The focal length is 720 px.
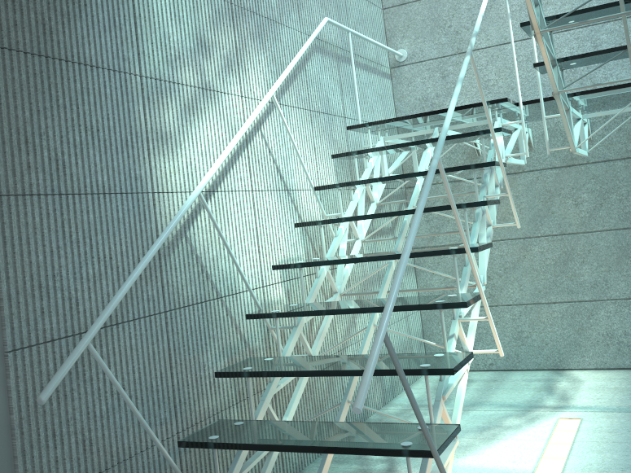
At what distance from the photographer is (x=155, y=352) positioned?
93.6 inches

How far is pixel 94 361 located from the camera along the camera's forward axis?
2.13m

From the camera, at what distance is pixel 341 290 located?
126 inches

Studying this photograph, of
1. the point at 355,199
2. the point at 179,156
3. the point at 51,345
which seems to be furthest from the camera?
the point at 355,199

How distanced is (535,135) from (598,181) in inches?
17.9

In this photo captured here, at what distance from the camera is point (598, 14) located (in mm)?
3023

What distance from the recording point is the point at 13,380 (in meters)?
1.87

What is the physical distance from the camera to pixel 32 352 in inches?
76.1

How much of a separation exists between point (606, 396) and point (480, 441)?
35.6 inches

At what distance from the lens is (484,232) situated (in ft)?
9.87

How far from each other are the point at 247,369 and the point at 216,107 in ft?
3.41

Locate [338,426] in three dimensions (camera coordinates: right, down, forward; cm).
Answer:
(7, 57, 224)

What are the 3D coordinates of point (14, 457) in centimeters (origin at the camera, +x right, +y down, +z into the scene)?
(-77, 56, 187)

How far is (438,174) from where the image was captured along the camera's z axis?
3132mm

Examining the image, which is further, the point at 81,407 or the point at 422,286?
the point at 422,286

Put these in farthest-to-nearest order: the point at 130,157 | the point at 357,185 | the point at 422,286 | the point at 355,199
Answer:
the point at 422,286, the point at 355,199, the point at 357,185, the point at 130,157

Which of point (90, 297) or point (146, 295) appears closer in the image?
point (90, 297)

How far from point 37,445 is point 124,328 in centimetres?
45

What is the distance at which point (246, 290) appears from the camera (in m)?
2.92

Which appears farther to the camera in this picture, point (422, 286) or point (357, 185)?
point (422, 286)

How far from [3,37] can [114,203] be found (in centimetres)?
59

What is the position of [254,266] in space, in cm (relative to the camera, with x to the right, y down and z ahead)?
(-25, 12, 298)

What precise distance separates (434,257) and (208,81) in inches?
94.2
